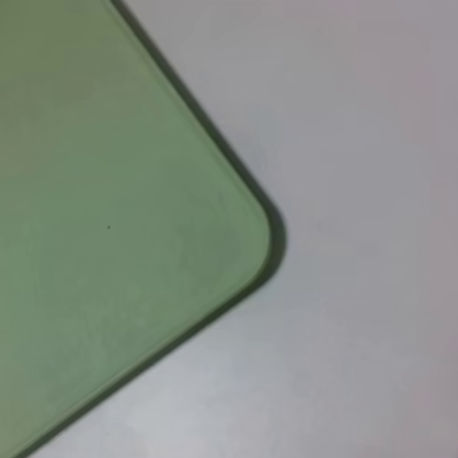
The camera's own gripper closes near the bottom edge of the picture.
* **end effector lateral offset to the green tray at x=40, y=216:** Left 7.0 cm.
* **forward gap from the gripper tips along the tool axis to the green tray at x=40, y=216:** 34.2 cm.
